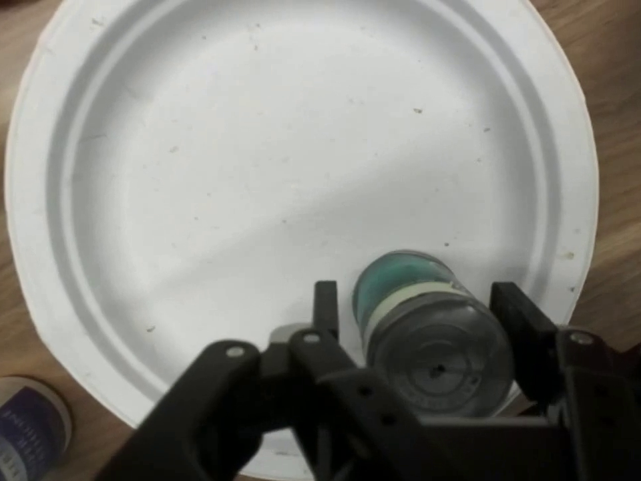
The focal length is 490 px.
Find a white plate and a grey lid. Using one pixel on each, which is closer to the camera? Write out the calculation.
White plate: at (260, 141), depth ≈ 19.0 cm
Grey lid: at (439, 355), depth ≈ 14.3 cm
Comparison: 14.3 < 19.0
Answer: grey lid
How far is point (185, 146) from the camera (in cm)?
19.0
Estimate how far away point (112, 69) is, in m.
0.170
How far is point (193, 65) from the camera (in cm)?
18.1
